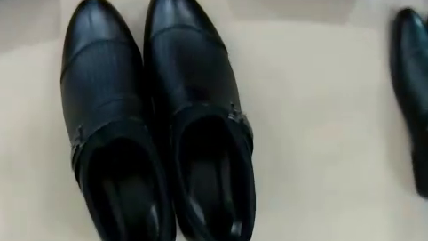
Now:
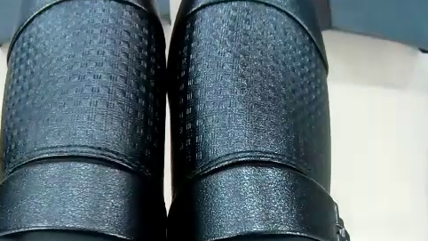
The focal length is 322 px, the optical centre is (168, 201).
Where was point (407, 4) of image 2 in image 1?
out of view
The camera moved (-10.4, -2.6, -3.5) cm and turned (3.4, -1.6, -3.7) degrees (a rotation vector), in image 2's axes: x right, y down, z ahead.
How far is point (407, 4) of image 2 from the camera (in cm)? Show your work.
Match in image 1: out of view, so can't triangulate
Estimated depth ~ 28.0 cm
